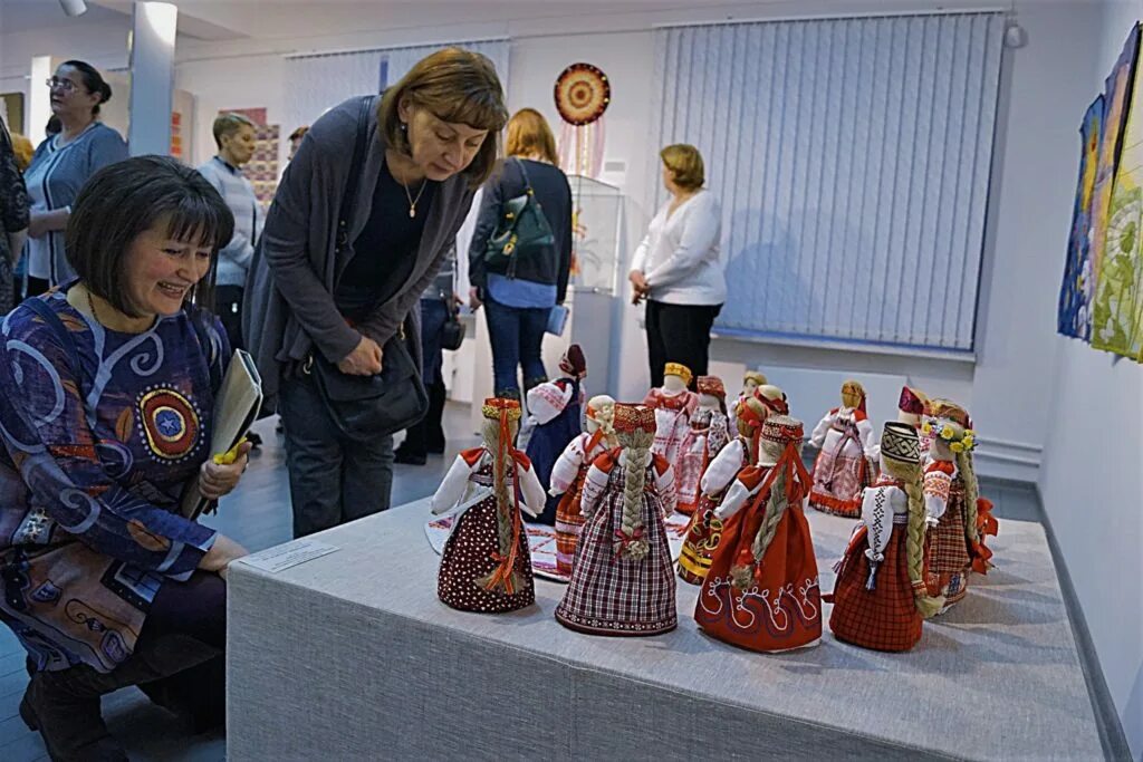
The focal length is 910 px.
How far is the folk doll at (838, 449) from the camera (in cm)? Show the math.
Edge pixels: (846, 380), (844, 517)
Physical size ≈ 30.7 cm
Size in the image = √((846 - 844)² + (517 - 380)²) = 137 px
Depth = focal length × physical size / size in the image = 910 × 30.7 / 137 = 203.9 cm
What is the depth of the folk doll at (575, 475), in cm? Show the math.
Edge pixels: (615, 400), (553, 574)
Physical size ≈ 29.6 cm
Size in the image = √((615 - 553)² + (574 - 400)²) = 185 px
Depth = focal length × physical size / size in the image = 910 × 29.6 / 185 = 145.6 cm
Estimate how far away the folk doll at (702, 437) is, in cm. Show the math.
Edge pixels: (720, 378), (687, 514)
Physical size ≈ 29.9 cm
Size in the image = √((720 - 687)² + (514 - 378)²) = 140 px
Depth = focal length × physical size / size in the image = 910 × 29.9 / 140 = 194.3 cm
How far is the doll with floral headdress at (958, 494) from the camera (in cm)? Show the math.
Edge pixels: (943, 400), (950, 609)
Physical size ≈ 33.7 cm
Size in the image = √((950 - 943)² + (609 - 400)²) = 209 px
Depth = focal length × physical size / size in the image = 910 × 33.7 / 209 = 146.7 cm
